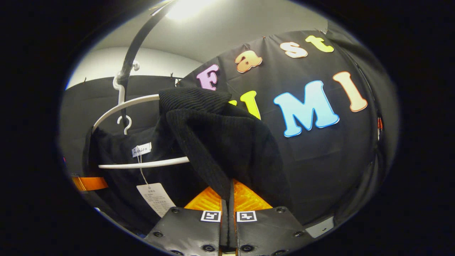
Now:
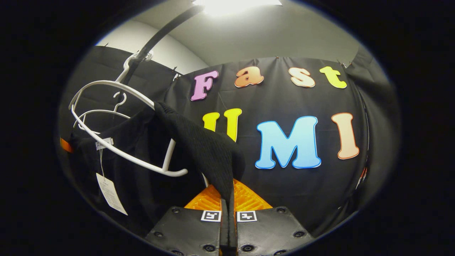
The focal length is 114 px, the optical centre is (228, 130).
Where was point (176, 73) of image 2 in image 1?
[175, 78]
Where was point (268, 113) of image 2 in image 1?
[279, 87]
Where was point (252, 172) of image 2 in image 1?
[284, 142]
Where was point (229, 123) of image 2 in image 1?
[248, 106]
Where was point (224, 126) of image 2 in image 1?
[245, 109]
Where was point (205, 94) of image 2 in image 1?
[214, 87]
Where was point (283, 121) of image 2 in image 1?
[294, 90]
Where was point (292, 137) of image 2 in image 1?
[307, 102]
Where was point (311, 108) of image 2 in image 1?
[313, 74]
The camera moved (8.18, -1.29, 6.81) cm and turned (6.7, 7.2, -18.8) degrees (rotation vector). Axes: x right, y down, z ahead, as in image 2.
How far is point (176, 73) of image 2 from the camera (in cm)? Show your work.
Same point in image 1: (175, 78)
Lens distortion: too large to triangulate
Depth by eye ≈ 116.6 cm
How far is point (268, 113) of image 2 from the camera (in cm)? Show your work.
Same point in image 1: (279, 87)
Lens distortion: too large to triangulate
Depth by eye ≈ 62.7 cm
